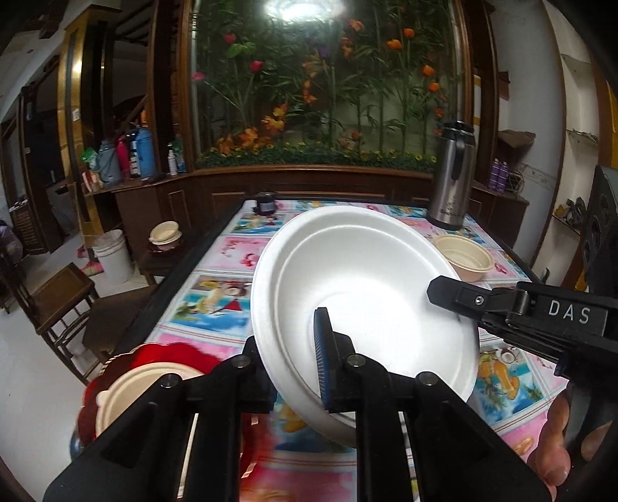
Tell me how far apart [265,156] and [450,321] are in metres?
1.387

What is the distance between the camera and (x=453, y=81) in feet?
3.103

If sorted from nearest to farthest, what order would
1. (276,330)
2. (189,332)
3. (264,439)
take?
(276,330)
(264,439)
(189,332)

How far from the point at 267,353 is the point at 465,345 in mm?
115

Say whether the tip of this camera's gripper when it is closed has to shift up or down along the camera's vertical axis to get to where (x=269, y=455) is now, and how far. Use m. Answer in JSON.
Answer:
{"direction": "down", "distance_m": 0.158}

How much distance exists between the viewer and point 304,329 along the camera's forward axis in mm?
124

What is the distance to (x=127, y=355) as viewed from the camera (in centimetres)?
22.9

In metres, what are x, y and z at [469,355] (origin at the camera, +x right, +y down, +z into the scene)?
(0.099, 0.059, 0.100)

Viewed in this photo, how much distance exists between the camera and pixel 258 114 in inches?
47.49

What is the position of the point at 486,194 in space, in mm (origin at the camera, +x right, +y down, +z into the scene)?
(1204, -373, 1122)

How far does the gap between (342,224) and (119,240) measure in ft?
6.226

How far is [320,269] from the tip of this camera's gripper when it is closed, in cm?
3.0

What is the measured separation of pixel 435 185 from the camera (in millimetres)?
568

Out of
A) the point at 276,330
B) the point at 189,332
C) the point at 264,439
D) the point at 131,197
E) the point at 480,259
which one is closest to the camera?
the point at 276,330

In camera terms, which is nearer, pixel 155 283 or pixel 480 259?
pixel 480 259

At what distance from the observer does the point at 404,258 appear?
15.2 centimetres

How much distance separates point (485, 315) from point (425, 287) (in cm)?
5.1

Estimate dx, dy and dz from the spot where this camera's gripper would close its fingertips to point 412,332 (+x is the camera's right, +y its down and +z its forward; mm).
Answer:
(76, 18, 6)

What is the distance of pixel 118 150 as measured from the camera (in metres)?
1.345

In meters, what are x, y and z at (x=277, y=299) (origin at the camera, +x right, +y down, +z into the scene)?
(-0.009, 0.020, 0.102)

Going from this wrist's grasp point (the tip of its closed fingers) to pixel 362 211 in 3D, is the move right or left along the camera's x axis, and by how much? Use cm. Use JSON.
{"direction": "right", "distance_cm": 4.2}

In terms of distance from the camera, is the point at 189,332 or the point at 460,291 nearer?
the point at 460,291

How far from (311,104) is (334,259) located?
4.339 feet

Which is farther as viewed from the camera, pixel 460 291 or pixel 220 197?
pixel 220 197

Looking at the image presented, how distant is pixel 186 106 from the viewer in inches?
44.52

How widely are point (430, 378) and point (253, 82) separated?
4.907 ft

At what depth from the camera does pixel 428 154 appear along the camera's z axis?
126.5cm
